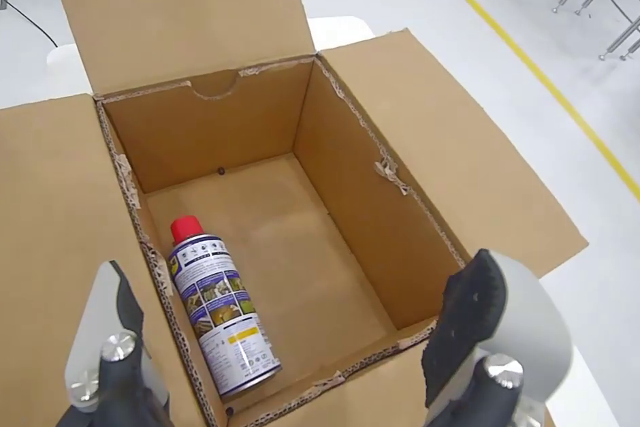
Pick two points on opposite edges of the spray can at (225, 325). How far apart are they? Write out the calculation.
True size ≈ 19.4 cm
Opposite edges: (177, 218), (253, 385)
Size in pixels = √((253 − 177)² + (385 − 218)²) = 183 px
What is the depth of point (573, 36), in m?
2.23
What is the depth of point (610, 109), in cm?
191.7
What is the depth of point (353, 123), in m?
0.34
